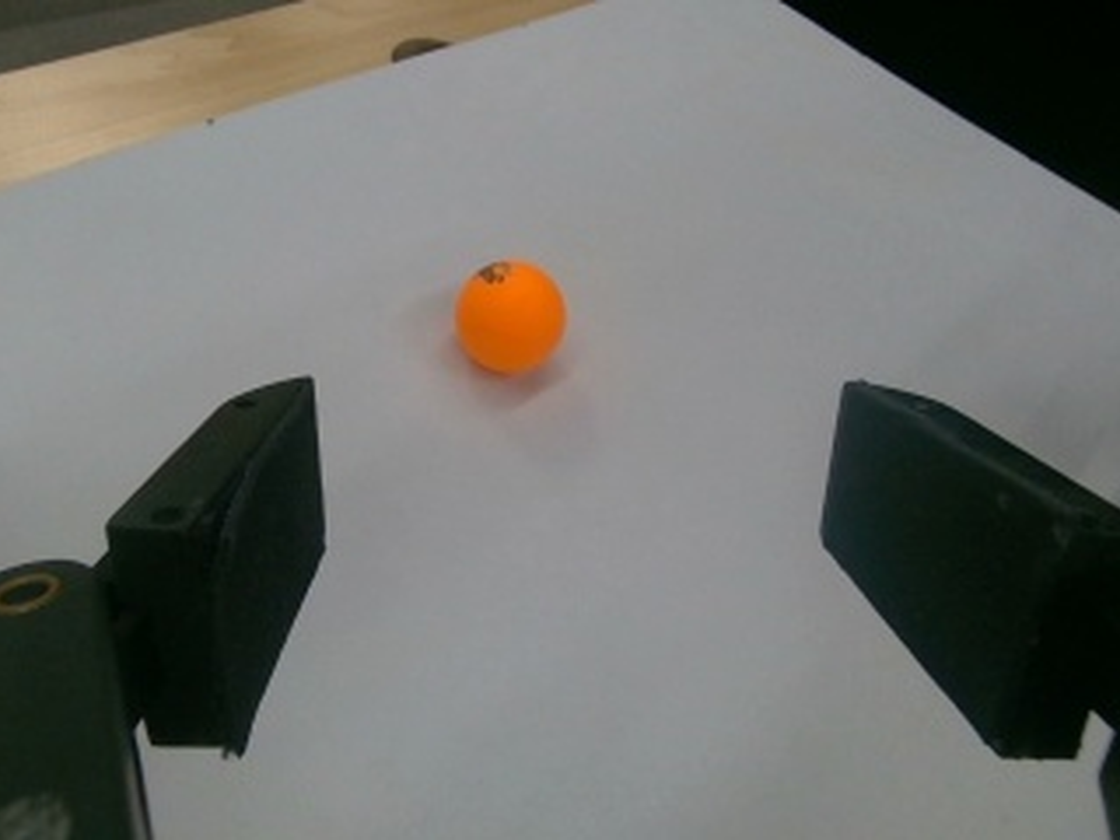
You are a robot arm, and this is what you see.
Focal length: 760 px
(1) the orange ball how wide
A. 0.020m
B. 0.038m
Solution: B
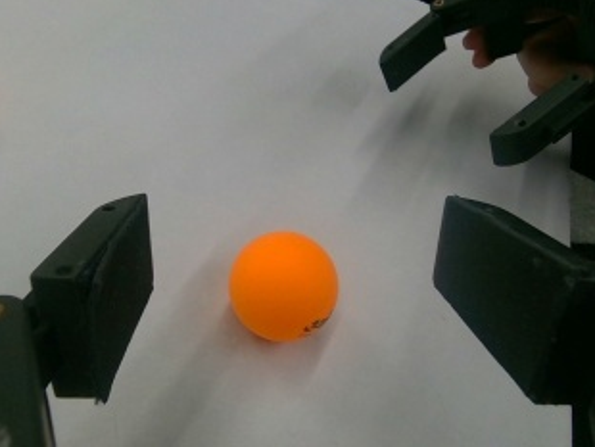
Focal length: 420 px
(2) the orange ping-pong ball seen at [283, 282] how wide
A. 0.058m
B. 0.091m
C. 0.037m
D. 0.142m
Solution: C
